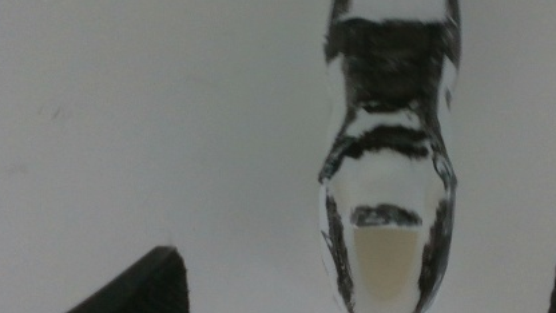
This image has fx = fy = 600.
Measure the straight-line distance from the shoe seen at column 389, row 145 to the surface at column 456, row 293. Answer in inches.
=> 3.8 inches
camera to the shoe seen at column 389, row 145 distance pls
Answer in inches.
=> 8.2 inches
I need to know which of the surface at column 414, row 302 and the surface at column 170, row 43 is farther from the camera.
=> The surface at column 170, row 43
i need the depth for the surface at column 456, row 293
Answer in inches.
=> 10.5 inches
